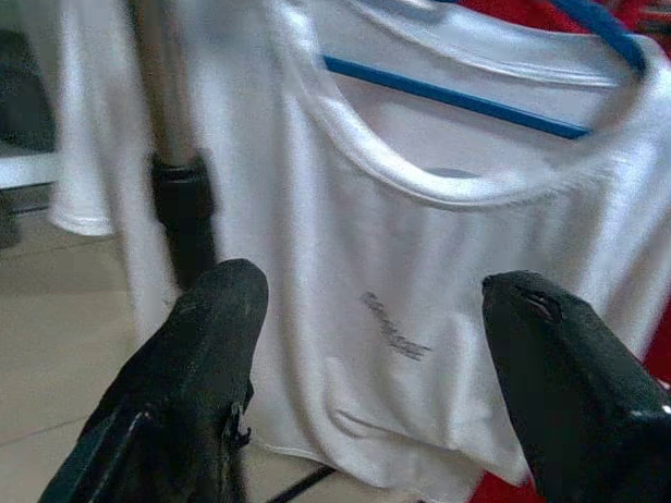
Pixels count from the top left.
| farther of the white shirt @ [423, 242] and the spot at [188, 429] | the white shirt @ [423, 242] |
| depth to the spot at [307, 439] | 0.445m |
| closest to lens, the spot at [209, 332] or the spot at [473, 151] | the spot at [209, 332] |
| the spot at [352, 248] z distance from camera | 0.304m |
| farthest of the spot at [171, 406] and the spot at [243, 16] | the spot at [243, 16] |
